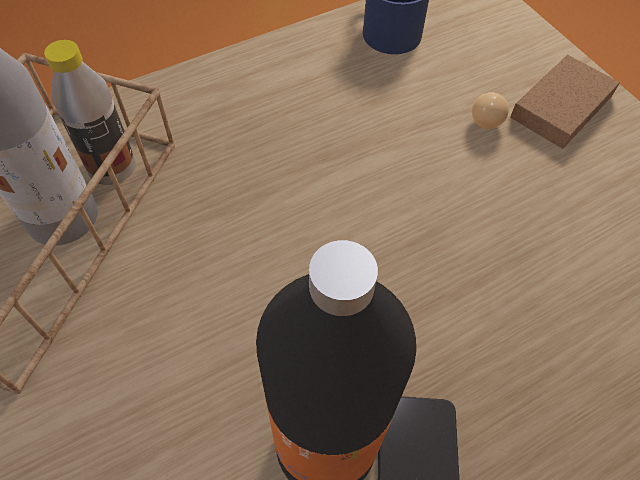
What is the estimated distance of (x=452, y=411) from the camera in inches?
20.91

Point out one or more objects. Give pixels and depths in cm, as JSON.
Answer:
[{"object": "bottle", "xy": [87, 111], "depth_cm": 57.7}, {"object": "box", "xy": [564, 100], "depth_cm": 71.8}]

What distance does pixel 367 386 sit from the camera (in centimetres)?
29.5

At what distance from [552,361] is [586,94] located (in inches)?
13.74

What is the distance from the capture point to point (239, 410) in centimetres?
53.7

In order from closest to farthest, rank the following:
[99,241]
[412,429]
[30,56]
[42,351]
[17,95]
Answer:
[17,95], [412,429], [42,351], [99,241], [30,56]

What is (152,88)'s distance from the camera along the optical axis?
625mm

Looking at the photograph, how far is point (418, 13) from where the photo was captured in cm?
75.0

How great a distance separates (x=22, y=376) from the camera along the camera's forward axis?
54.1cm

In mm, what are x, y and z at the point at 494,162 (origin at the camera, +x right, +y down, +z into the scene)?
(205, -91, 697)

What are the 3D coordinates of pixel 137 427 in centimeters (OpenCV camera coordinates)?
(-16.2, 16.6, 52.7)

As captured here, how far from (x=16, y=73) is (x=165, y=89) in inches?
11.11

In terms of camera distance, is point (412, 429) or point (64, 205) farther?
point (64, 205)

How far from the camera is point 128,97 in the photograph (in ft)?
2.441

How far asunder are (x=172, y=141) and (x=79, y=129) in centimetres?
11.9

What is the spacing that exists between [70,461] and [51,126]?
29.4 cm

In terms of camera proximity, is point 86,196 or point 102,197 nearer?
point 86,196

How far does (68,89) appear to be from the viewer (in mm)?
560
